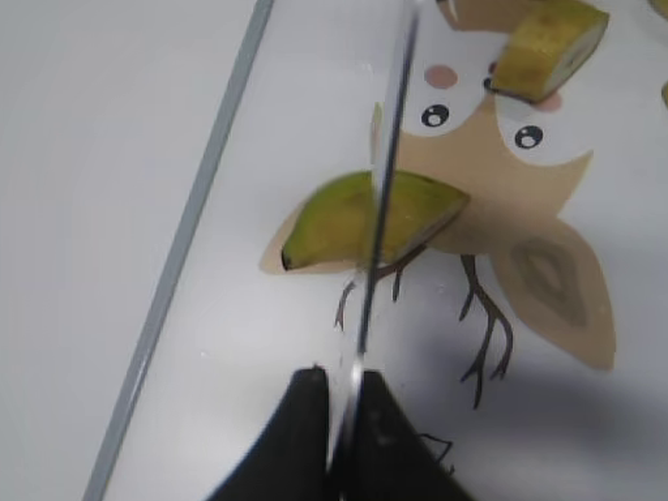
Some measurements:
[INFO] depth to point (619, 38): 0.261 metres.
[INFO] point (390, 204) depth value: 0.238 metres.
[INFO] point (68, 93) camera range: 0.289 metres.
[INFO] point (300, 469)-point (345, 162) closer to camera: Point (300, 469).
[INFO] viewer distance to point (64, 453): 0.266 metres.
